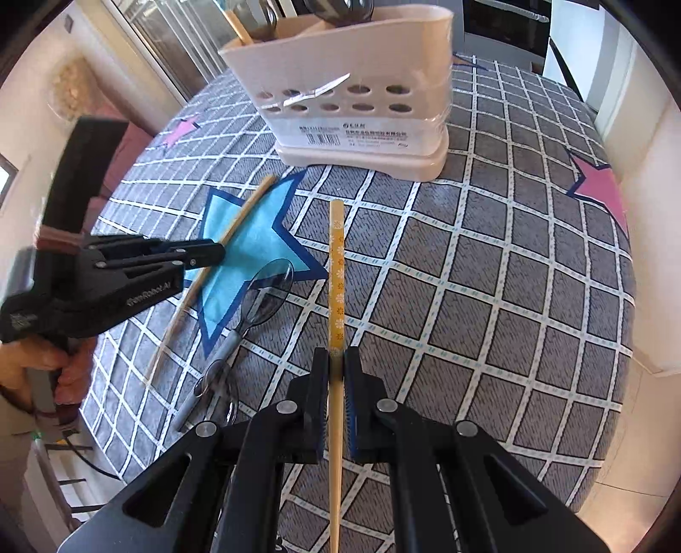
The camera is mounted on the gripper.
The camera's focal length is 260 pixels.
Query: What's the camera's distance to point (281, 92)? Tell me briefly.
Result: 14.3 centimeters, roughly.
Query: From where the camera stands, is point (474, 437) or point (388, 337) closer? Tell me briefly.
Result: Point (474, 437), it seems.
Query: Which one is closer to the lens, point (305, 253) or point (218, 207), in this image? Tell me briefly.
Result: Point (305, 253), I think.
